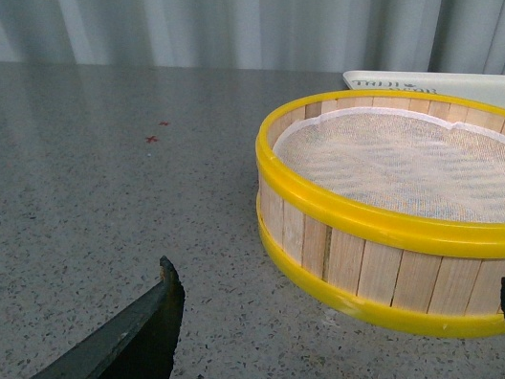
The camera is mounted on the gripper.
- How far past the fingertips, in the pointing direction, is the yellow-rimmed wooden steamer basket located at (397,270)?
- 6.4 cm
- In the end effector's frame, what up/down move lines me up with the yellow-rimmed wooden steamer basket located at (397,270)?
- down by 4.6 cm
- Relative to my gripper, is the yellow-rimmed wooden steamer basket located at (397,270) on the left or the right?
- right
